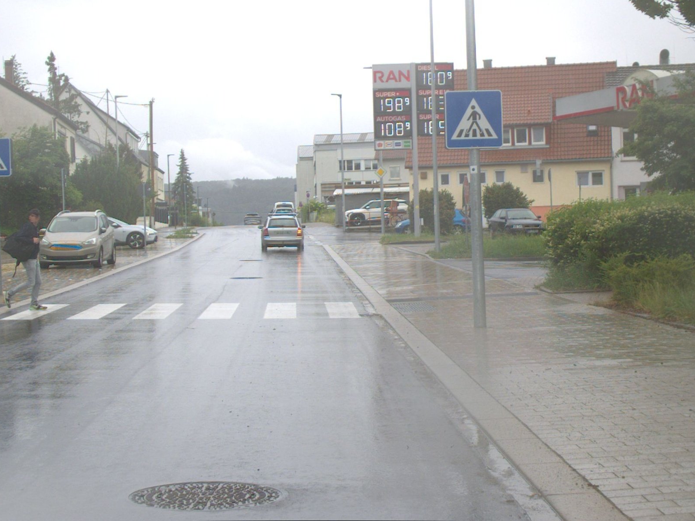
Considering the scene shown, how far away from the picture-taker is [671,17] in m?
19.0

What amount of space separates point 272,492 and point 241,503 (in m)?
0.41

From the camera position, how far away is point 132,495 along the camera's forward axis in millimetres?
8325

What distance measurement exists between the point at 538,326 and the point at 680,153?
2700 centimetres

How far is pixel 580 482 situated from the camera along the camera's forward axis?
28.0 feet

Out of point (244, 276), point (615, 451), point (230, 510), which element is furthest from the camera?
point (244, 276)

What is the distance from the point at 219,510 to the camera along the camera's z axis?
7.94m

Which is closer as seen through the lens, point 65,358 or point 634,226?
point 634,226

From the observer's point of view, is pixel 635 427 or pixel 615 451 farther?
pixel 635 427

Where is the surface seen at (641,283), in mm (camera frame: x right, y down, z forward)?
(4248, 335, 21603)

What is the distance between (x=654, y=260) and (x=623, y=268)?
4183mm

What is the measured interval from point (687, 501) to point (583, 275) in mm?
19230

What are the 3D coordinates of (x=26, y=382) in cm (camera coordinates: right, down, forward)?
(-638, 241, 2946)

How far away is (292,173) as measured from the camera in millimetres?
19501

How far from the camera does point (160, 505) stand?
812 cm

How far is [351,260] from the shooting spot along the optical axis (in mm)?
19615

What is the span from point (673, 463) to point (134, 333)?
2178 centimetres

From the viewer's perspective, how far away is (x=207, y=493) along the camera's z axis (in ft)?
27.5

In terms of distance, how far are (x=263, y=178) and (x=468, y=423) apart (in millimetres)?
8721

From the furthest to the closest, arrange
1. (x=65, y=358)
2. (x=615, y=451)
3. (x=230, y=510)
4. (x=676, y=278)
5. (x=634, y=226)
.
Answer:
(x=65, y=358), (x=634, y=226), (x=676, y=278), (x=615, y=451), (x=230, y=510)

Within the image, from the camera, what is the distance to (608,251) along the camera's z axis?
26621 millimetres

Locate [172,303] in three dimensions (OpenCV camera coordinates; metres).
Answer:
(-3.03, 0.74, 25.81)

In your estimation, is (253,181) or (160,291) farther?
(160,291)
